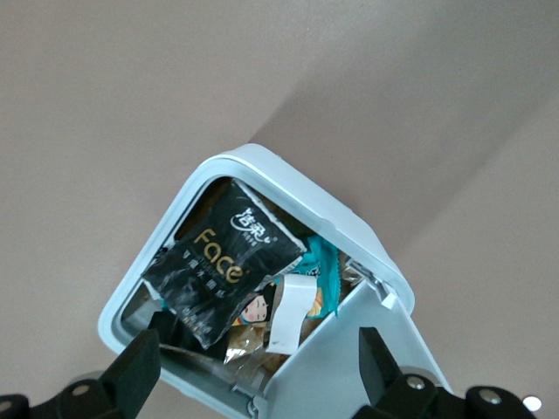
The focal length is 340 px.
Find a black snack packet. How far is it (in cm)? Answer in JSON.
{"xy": [239, 246], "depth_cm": 18.8}
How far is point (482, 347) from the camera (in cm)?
33.6
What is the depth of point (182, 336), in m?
0.217
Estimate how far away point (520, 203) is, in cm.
29.2
